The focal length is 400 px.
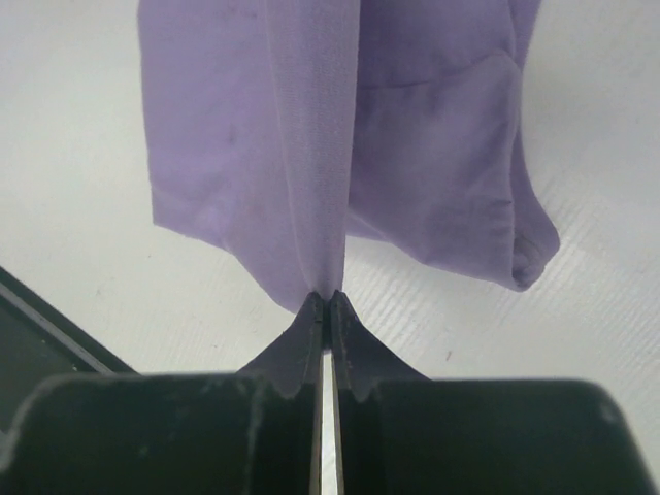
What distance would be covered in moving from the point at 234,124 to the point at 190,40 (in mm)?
64

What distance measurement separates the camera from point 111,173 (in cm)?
31.1

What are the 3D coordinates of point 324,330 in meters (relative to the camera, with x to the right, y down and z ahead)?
(-0.002, 0.022, 0.112)

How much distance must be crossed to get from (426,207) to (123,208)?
23.3 centimetres

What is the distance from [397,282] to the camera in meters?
0.26

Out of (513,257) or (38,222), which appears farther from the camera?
(38,222)

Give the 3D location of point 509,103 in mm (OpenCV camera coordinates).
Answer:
(96, -80, 215)

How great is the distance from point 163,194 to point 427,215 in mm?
192

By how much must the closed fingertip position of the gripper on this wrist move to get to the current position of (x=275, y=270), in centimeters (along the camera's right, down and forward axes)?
(-3.7, -0.4, 12.8)

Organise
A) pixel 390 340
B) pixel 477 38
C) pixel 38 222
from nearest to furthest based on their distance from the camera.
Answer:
1. pixel 477 38
2. pixel 390 340
3. pixel 38 222

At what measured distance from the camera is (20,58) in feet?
1.03

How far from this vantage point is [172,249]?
0.31 metres

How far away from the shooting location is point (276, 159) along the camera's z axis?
258mm

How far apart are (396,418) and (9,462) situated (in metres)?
0.03

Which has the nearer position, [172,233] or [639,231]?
[639,231]

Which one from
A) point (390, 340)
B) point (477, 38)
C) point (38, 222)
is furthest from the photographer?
point (38, 222)

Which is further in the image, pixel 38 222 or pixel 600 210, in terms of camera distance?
pixel 38 222

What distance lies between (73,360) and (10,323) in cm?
7.4

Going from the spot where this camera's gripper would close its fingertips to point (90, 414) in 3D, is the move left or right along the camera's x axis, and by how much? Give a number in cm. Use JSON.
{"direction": "left", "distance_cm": 1.8}

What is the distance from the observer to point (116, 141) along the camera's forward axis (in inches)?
11.97

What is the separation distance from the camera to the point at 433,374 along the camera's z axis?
0.27m

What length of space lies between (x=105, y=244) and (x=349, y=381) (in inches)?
12.45

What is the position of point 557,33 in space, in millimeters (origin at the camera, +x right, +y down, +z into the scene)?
(122, -118, 216)

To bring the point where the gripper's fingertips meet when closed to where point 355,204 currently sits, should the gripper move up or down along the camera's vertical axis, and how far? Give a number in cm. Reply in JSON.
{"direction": "up", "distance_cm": 4.6}

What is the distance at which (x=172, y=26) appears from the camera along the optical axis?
0.883 ft

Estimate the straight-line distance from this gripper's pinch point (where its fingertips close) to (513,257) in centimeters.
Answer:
13.1

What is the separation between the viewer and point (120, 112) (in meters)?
0.30
